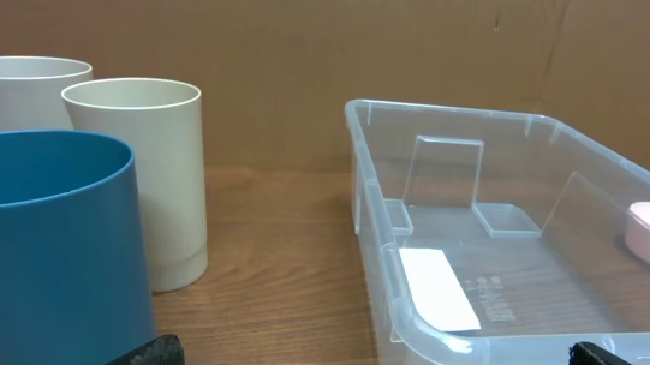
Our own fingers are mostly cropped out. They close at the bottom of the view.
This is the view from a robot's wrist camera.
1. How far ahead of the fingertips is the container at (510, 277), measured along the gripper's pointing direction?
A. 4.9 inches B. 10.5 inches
B
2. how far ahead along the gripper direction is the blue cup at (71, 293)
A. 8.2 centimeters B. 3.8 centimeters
A
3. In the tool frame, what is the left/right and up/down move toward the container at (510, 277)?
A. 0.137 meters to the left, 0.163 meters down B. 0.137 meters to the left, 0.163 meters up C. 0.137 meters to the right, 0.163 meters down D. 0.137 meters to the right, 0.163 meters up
C
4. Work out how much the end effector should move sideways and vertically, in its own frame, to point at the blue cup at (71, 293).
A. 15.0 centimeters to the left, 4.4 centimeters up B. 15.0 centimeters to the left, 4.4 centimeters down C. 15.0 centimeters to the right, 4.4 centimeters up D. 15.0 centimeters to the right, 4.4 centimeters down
B
